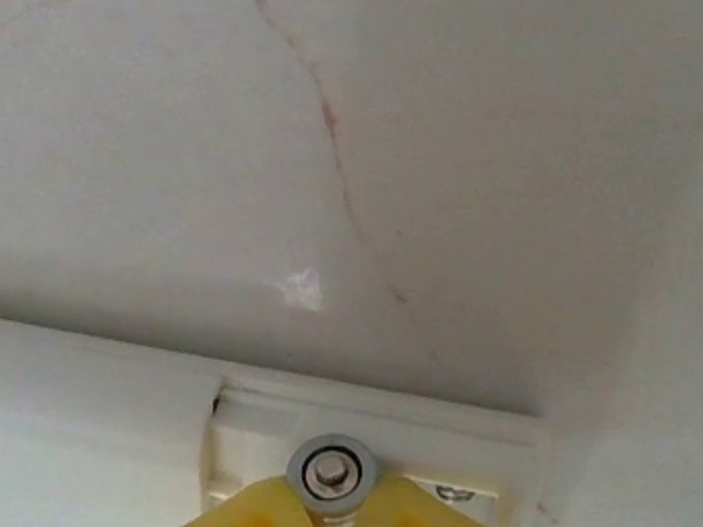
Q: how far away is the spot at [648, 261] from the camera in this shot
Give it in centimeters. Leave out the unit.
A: 8.6
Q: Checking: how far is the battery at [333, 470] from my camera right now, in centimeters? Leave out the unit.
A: 8.8
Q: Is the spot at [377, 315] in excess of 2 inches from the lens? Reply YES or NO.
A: YES
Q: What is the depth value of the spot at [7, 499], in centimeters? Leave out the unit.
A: 10.2
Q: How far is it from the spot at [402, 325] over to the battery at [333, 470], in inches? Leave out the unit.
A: 0.8
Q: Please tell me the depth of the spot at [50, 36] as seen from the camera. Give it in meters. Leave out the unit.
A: 0.088
